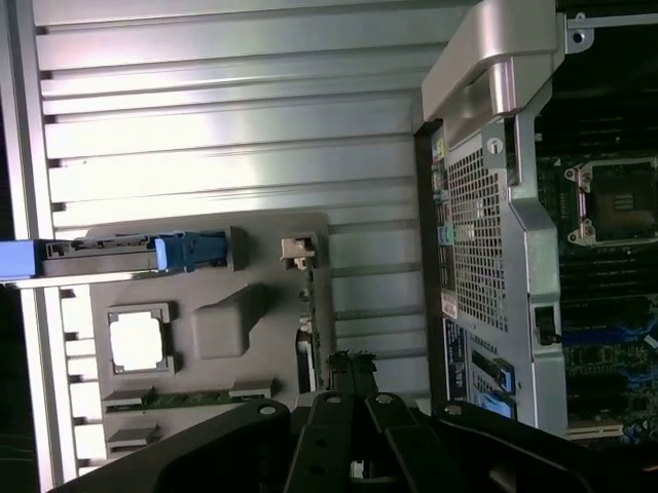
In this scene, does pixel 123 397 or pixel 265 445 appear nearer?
pixel 265 445

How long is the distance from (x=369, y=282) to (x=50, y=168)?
1.019 ft

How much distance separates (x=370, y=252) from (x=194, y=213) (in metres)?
0.164

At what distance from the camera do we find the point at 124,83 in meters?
0.365

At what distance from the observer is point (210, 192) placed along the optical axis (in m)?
0.368

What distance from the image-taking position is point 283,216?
0.365m

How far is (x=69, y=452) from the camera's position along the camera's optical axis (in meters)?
0.375

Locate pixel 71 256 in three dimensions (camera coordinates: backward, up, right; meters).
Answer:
(-0.214, -0.003, -0.137)

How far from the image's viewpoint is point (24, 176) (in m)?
0.366

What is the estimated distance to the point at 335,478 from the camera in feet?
0.236

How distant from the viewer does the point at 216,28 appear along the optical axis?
0.361 metres

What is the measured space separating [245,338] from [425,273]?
185 millimetres

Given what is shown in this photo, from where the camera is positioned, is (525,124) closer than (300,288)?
Yes

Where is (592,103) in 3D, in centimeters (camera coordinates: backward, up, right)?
(-34.8, 12.9, 23.0)

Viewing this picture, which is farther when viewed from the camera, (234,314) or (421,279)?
(421,279)

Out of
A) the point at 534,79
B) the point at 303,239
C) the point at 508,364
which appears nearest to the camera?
the point at 534,79

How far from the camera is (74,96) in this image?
1.201 ft

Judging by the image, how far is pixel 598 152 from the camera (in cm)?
35.0

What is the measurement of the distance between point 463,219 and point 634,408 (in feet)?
0.829

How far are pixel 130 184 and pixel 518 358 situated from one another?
343 mm

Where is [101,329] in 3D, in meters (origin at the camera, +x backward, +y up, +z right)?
(-0.362, -0.070, -0.204)

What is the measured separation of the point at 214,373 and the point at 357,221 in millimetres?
189

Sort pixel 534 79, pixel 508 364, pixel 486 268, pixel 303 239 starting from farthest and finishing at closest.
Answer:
pixel 303 239 → pixel 486 268 → pixel 508 364 → pixel 534 79
